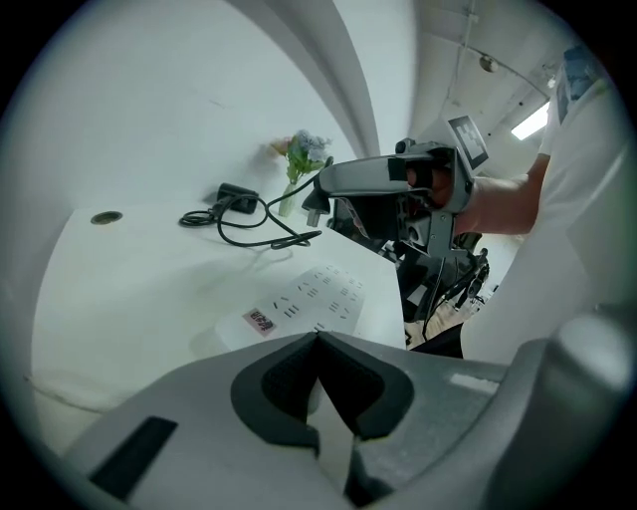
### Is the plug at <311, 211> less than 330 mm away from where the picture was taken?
yes

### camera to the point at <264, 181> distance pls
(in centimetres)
57.0

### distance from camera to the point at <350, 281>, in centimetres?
24.2

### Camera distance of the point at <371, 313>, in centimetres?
24.1

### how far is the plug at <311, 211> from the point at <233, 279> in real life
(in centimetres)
13.8

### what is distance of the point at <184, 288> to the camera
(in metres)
0.137

